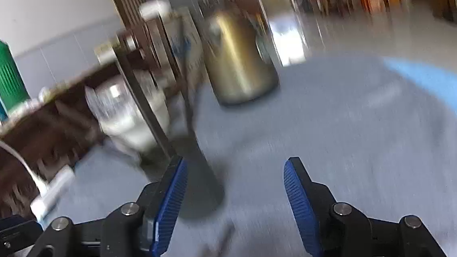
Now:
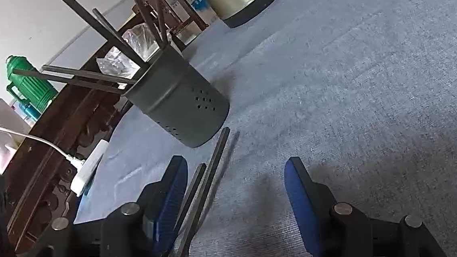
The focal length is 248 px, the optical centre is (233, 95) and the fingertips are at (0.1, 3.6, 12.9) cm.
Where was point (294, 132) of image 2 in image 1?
[287, 237]
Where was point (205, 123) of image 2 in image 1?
[198, 200]
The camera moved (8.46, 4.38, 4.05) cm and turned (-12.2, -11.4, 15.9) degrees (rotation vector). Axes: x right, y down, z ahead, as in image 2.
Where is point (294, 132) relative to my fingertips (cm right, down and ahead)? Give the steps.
Same point in image 1: (287, 237)
Lens distortion: too large to triangulate
Estimated depth ≈ 18.3 cm
Right of the camera ≈ 4.7 cm
Down from the camera ≈ 2.9 cm
From the fingertips = (right, down, depth) − fingertips = (4.7, 2.9, 18.3) − (0.1, 3.6, 12.9) = (4.6, -0.7, 5.4) cm
Between the fingers? no
